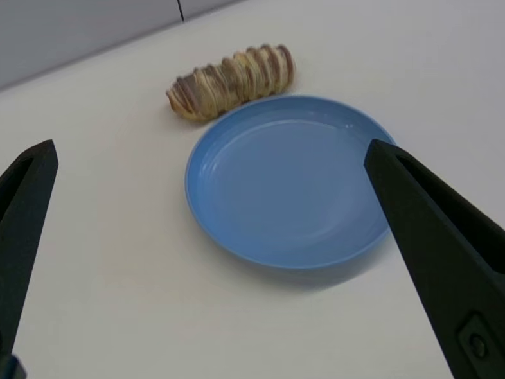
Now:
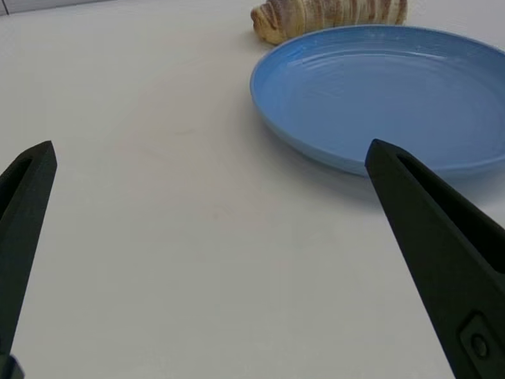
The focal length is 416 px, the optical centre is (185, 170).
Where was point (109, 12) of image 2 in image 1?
[32, 96]
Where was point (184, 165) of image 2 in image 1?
[152, 279]
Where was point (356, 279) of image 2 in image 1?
[298, 361]
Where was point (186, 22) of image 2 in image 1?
[109, 100]
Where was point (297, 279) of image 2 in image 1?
[259, 371]
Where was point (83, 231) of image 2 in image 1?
[91, 367]
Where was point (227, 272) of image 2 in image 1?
[209, 378]
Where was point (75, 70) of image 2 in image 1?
hidden
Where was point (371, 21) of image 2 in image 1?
[268, 88]
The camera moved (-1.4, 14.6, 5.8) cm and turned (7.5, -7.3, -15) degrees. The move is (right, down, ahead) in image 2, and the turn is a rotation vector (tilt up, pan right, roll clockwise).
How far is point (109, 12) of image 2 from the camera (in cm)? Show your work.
Match in image 1: (32, 96)
Lens distortion: small
Without the rotation = (32, 96) rotated by (-7.5, 7.3, 15) degrees = (107, 124)
Parallax in y = 124 - 12 = 112 px
Pixels from centre = 124 - 170 = -46 px
Depth = (focal length · move down - pixels from centre · move ahead) / parallax = (416 · 14.6 - (-46) · 5.8) / 112 = (6073.6 - (-266.8)) / 112 = 6340.4 / 112 = 56.6 cm
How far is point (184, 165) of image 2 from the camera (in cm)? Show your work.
Match in image 1: (152, 279)
Lens distortion: small
Without the rotation = (152, 279) rotated by (-7.5, 7.3, 15) degrees = (169, 332)
Parallax in y = 332 - 165 = 167 px
Pixels from centre = 332 - 170 = 162 px
Depth = (focal length · move down - pixels from centre · move ahead) / parallax = (416 · 14.6 - 162 · 5.8) / 167 = (6073.6 - 939.6) / 167 = 5134 / 167 = 30.7 cm
